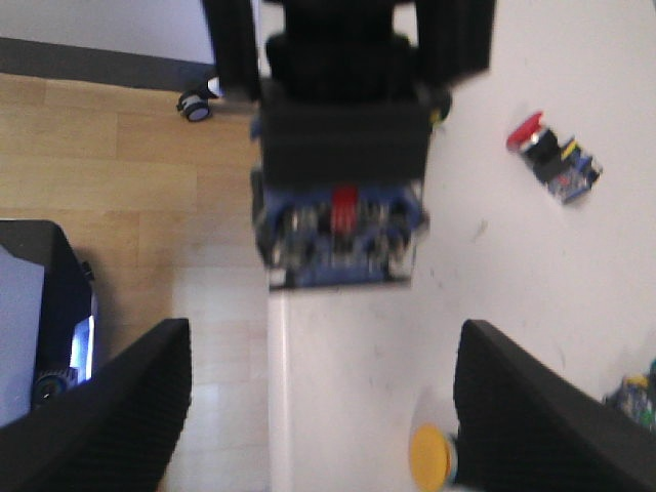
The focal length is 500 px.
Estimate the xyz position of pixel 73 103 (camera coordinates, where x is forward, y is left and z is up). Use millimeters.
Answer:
(1186, 586, 305)

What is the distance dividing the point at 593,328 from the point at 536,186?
0.429 ft

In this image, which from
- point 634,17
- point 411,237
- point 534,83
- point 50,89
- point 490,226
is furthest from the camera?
point 50,89

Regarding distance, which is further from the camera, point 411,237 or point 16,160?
point 16,160

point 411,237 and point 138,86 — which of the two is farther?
point 138,86

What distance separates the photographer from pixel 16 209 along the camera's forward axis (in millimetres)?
1087

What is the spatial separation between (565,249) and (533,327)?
0.082 meters

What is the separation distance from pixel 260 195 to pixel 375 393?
0.285 metres

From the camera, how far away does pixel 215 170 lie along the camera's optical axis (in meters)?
1.260

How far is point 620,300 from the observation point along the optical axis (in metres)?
0.443

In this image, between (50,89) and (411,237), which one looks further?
(50,89)

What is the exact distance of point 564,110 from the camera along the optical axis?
0.495 m

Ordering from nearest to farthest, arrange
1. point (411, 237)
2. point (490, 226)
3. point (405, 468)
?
point (411, 237) → point (405, 468) → point (490, 226)

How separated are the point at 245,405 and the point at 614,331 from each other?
83.2 cm

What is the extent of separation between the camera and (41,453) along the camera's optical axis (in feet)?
0.208

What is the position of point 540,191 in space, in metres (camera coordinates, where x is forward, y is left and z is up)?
(0.457, -0.194, 0.039)

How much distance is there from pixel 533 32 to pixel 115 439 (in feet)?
1.826

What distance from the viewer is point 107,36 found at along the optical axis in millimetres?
1033

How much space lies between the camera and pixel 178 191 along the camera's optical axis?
121.1cm

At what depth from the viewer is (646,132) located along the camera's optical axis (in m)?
0.519

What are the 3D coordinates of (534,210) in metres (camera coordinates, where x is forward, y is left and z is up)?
(0.447, -0.185, 0.021)

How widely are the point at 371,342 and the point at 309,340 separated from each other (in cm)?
4.7

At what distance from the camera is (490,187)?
17.40 inches
